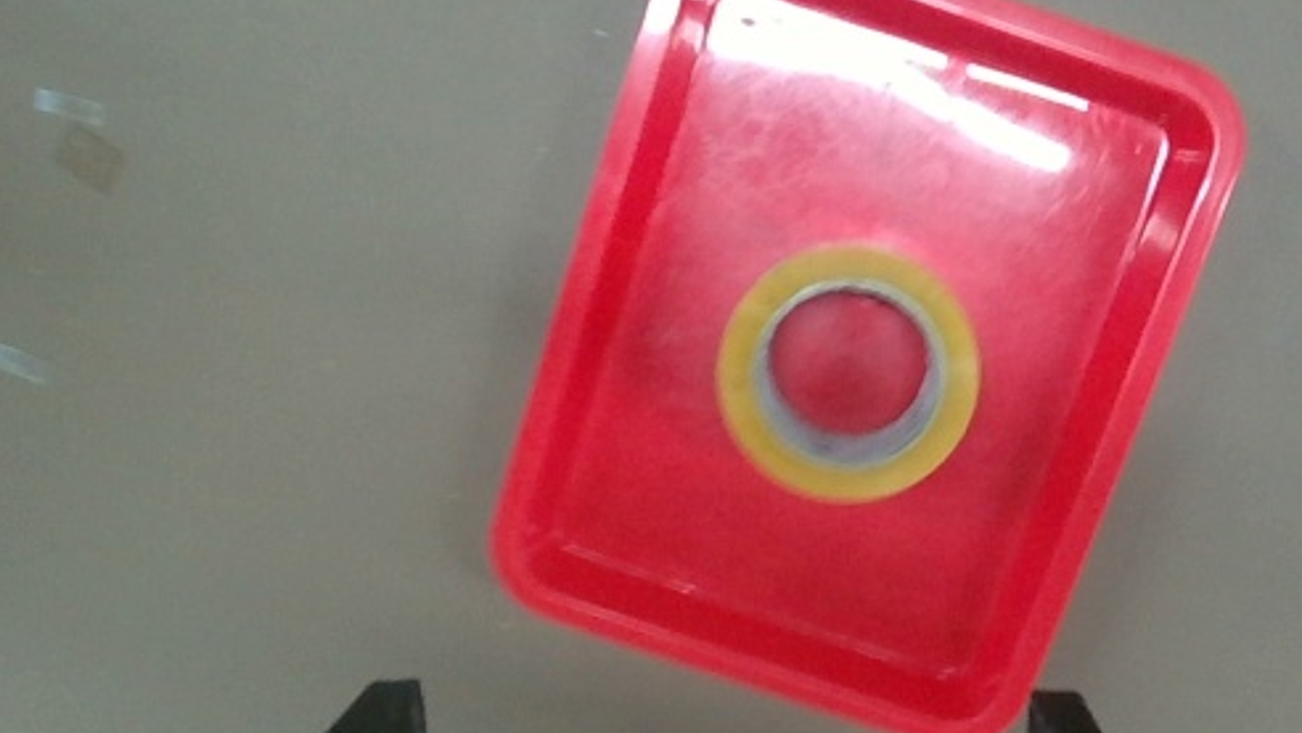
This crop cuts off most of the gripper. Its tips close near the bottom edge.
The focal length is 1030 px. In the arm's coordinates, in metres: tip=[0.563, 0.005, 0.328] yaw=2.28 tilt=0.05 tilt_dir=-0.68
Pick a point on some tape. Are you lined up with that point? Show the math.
Tape: pixel (744, 374)
Spot straight below the gripper: (805, 379)
Offset right in the picture ≈ -0.028 m
Offset up in the picture ≈ 0.004 m
Picture right, in the arm's axes = (cos(yaw), sin(yaw)) = (cos(2.28), sin(2.28)) = (-0.651, 0.759)
Picture up, in the arm's axes = (-sin(yaw), cos(yaw)) = (-0.759, -0.651)
Move = offset right × picture right + offset up × picture up = -0.028 × (-0.651, 0.759) + 0.004 × (-0.759, -0.651) = (0.015, -0.024) m
New position = tip + move = (0.563, 0.005) + (0.015, -0.024) = (0.578, -0.019) m
Distance to move = √(0.015² + (-0.024)²) = 0.028 m
Lined up (within 0.02 m)? 0.028 ≥ 0.02, so no
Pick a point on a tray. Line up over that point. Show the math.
Tray: pixel (718, 604)
Spot straight below the gripper: (805, 379)
Offset right in the picture ≈ -0.045 m
Offset up in the picture ≈ -0.113 m
Picture right, in the arm's axes = (cos(yaw), sin(yaw)) = (cos(2.28), sin(2.28)) = (-0.651, 0.759)
Picture up, in the arm's axes = (-sin(yaw), cos(yaw)) = (-0.759, -0.651)
Move = offset right × picture right + offset up × picture up = -0.045 × (-0.651, 0.759) + (-0.113) × (-0.759, -0.651) = (0.115, 0.039) m
New position = tip + move = (0.563, 0.005) + (0.115, 0.039) = (0.678, 0.044) m
Distance to move = √(0.115² + 0.039²) = 0.121 m
Lined up before the move (within 0.02 m)? 0.121 ≥ 0.02, so no
